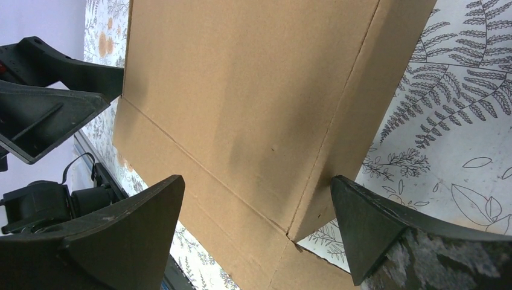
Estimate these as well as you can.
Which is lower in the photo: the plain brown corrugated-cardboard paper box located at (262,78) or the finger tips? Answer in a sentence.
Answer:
In the photo, the finger tips appear lower than the plain brown corrugated-cardboard paper box located at (262,78).
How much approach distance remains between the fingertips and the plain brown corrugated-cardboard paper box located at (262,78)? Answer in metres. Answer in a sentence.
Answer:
Only counting the approach direction, the plain brown corrugated-cardboard paper box located at (262,78) is forward of the fingertip plane by 0.053 m.
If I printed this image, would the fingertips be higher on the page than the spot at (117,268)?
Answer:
Yes.
